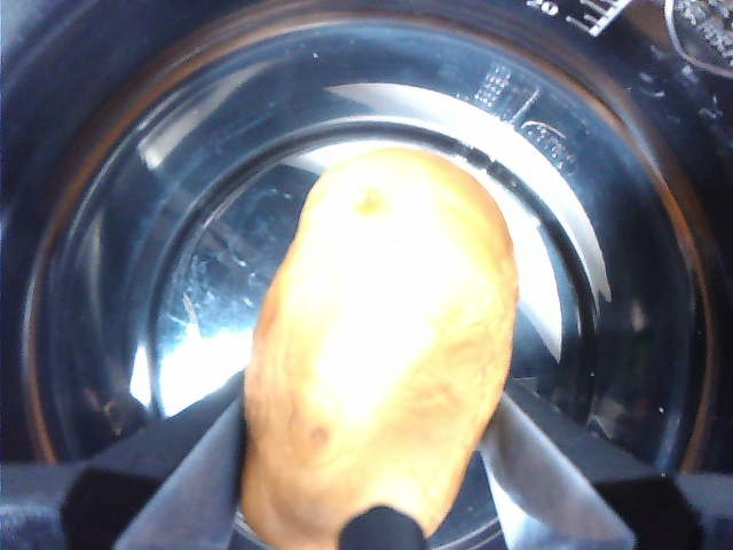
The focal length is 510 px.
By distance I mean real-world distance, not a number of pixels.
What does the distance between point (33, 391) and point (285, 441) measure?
99 mm

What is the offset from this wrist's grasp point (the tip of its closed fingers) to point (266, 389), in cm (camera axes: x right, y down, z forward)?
(-1.9, -0.6, -4.3)

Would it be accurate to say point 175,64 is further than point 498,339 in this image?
Yes

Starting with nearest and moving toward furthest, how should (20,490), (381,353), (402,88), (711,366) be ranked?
(20,490) < (381,353) < (711,366) < (402,88)

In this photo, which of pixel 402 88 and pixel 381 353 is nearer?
pixel 381 353

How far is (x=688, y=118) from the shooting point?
0.122 meters

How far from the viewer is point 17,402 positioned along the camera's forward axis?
0.139 m

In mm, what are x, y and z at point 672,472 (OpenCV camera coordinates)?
(83, 56, 145)

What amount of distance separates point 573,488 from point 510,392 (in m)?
0.031

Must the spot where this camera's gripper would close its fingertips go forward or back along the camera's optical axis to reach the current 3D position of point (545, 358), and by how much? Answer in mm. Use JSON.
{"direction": "forward", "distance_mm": 44}

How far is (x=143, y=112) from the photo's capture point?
144 millimetres

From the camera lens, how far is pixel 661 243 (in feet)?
0.481

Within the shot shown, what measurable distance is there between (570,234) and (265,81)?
0.107m

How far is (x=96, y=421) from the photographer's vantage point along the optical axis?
0.159 metres

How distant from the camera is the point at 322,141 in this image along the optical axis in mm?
177

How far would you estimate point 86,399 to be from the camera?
15.7 cm

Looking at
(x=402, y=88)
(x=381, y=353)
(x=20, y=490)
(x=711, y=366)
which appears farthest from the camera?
(x=402, y=88)

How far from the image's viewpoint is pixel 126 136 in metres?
0.145

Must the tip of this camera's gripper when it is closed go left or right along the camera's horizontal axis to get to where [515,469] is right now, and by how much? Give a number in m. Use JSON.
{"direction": "right", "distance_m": 0.028}

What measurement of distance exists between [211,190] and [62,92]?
5.8 cm

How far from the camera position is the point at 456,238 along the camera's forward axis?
0.288 feet

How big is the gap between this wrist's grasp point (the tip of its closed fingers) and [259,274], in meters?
0.069

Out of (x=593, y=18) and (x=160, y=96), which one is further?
(x=160, y=96)

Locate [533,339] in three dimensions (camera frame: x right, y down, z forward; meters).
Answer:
(0.054, 0.023, 0.178)

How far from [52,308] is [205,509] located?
0.088 meters

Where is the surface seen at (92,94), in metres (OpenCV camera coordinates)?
(-0.070, -0.044, 0.128)

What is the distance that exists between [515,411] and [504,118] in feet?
0.316
